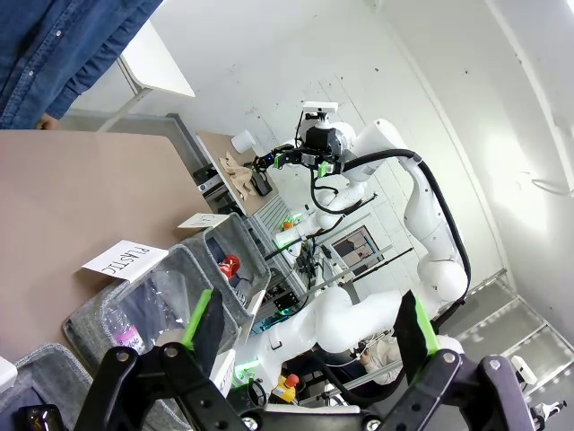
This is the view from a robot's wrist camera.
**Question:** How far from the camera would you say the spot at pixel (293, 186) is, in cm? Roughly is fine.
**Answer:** Roughly 318 cm.

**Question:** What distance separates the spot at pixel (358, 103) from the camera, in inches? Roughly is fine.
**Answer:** Roughly 122 in.

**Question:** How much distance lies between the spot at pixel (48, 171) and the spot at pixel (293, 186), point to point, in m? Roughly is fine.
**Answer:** Roughly 2.77 m.

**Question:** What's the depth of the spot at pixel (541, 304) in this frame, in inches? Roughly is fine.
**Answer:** Roughly 97 in.

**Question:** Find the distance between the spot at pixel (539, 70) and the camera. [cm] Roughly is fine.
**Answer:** Roughly 131 cm.

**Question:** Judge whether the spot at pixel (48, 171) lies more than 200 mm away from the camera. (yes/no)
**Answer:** Yes.

